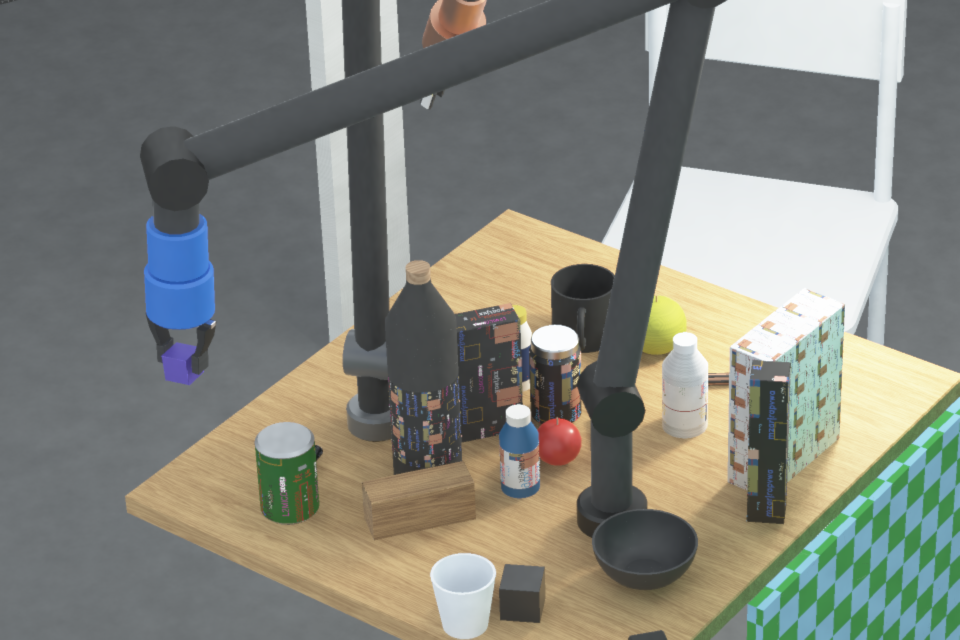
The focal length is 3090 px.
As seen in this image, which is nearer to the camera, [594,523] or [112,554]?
[594,523]

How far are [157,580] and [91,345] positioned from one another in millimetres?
705

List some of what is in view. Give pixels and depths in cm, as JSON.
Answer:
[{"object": "block", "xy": [419, 500], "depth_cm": 379.8}, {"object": "box", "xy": [768, 441], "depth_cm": 374.5}]

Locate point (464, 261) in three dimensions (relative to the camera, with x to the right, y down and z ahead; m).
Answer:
(-0.022, -0.082, 4.330)

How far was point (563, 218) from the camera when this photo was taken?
5.892 meters

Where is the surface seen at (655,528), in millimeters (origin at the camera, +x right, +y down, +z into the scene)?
(214, 254, 3768)

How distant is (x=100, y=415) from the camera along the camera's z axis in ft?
17.730

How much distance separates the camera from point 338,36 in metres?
5.188

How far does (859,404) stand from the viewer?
13.181 ft

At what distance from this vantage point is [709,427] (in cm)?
398.6

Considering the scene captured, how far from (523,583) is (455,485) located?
0.659ft

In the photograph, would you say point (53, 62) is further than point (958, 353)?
Yes

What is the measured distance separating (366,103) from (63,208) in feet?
8.777

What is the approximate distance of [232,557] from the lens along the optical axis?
382.8cm

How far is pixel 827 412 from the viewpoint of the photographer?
153.74 inches

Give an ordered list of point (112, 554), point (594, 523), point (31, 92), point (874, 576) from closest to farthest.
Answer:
point (874, 576) → point (594, 523) → point (112, 554) → point (31, 92)

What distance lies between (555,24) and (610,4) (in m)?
0.064

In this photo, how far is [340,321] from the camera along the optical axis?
5.477 m
